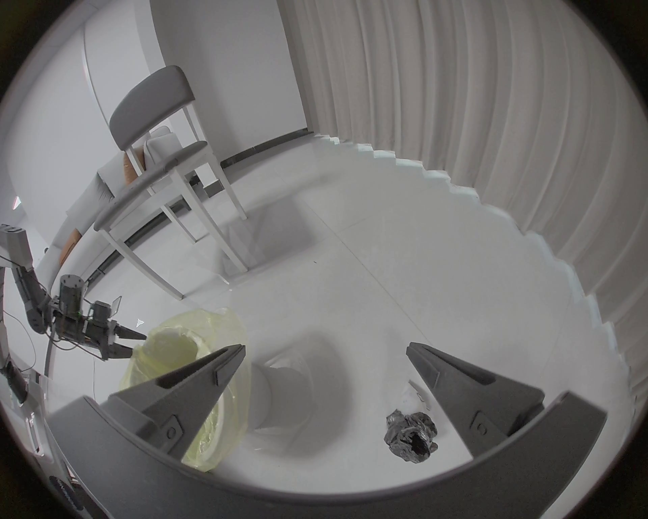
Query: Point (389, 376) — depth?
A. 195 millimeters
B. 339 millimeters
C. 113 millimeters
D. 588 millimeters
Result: B
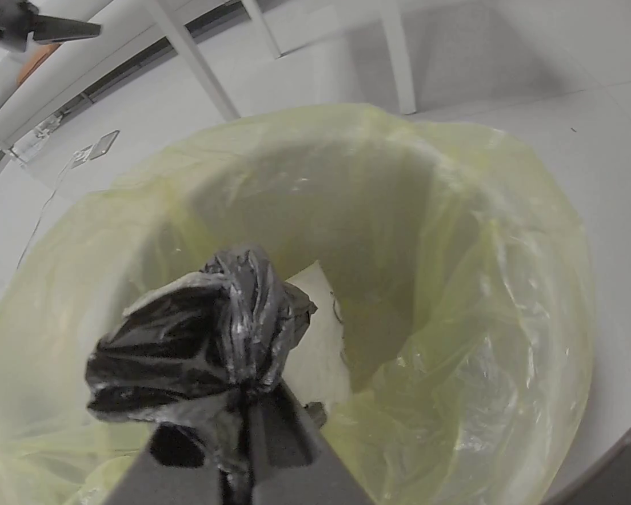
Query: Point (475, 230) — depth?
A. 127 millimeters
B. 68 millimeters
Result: A
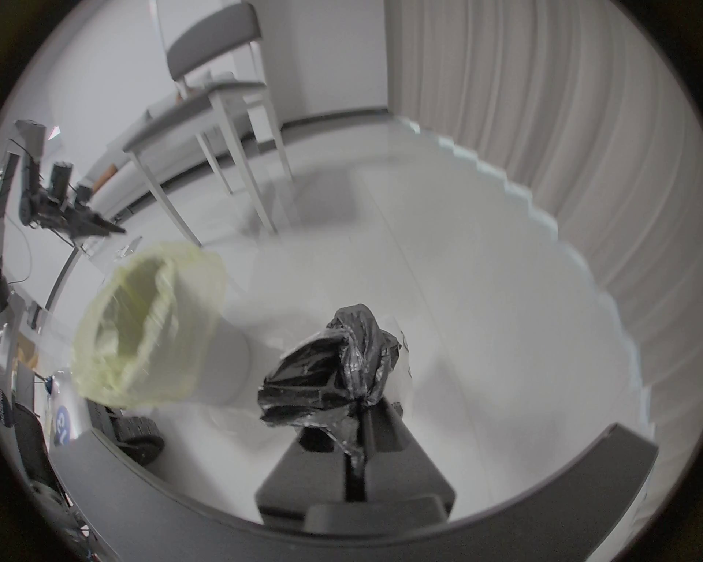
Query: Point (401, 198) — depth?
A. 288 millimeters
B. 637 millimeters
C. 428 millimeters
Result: B
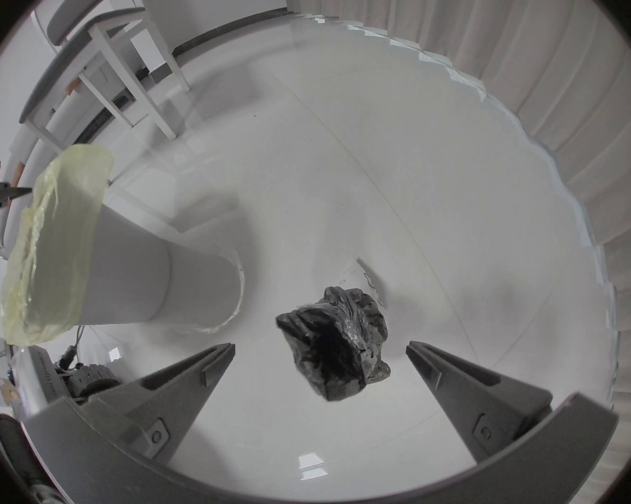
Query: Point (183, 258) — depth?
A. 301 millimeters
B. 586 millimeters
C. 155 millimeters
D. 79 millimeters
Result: A
